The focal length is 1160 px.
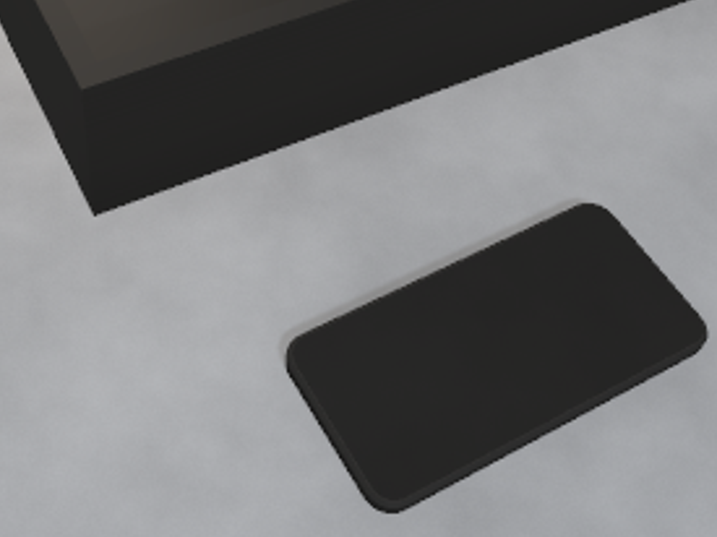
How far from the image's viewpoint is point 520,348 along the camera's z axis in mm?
415

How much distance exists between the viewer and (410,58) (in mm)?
451

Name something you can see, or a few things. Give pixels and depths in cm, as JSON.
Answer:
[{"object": "phone", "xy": [491, 355], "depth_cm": 41.2}]

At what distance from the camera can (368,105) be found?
1.522 feet

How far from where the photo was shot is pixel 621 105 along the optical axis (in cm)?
49.1
